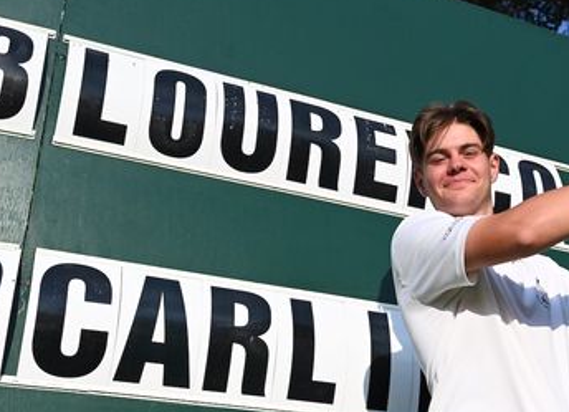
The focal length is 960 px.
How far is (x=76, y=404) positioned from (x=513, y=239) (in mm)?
1278

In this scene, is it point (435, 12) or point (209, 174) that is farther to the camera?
point (435, 12)

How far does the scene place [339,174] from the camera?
3.10 meters

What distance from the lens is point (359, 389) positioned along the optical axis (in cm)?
283

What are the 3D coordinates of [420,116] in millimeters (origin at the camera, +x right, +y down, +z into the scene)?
(333, -218, 2334)

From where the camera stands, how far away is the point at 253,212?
294 cm

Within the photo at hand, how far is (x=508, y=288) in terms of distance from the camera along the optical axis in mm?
2171

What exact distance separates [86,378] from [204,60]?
3.51 ft

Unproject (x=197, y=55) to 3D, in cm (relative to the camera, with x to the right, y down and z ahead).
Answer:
(-27, -47, 307)

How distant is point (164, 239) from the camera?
9.16 feet

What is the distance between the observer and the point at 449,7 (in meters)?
3.59

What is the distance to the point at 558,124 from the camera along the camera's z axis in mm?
3638

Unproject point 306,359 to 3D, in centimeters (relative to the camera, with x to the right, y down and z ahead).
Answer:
(7, 45, 279)

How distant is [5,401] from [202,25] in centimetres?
131

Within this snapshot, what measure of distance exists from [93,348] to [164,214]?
1.48ft

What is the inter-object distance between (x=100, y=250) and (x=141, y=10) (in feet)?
2.61

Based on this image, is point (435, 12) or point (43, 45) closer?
point (43, 45)

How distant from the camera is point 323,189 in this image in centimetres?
306

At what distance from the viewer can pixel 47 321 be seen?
254 cm

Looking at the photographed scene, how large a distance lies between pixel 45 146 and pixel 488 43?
1.73 meters

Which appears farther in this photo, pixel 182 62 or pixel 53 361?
pixel 182 62
